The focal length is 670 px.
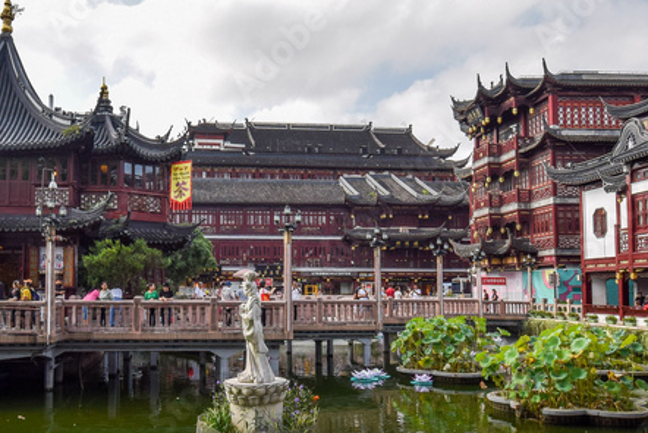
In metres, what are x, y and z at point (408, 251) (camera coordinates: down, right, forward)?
(2.64, 5.76, 49.75)

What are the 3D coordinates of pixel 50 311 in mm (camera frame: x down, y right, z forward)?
(2325, -6660, 15396)

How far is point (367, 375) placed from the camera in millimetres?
21066

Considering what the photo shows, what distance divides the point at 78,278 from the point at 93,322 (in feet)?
21.4

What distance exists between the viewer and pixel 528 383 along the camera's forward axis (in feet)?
49.4

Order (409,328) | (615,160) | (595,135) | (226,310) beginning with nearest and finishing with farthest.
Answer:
(226,310)
(409,328)
(615,160)
(595,135)

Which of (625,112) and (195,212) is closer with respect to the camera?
(625,112)

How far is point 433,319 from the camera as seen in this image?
68.8ft

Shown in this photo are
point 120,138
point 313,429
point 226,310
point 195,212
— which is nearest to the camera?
point 313,429

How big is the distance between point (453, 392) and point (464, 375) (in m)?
1.39

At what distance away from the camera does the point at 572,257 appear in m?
39.4

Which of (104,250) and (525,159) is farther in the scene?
(525,159)

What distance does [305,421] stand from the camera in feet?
38.1

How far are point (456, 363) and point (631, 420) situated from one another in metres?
6.87

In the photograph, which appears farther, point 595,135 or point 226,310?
point 595,135

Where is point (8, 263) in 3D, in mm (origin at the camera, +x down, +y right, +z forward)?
(1683, -11340, 22544)

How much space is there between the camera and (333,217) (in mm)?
51385

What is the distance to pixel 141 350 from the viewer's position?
16575 millimetres

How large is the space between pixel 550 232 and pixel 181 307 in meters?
28.2

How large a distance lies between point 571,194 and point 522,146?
16.0 ft

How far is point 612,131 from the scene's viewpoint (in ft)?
136

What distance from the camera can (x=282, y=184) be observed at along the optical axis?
52.5m

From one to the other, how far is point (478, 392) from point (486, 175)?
94.0 ft
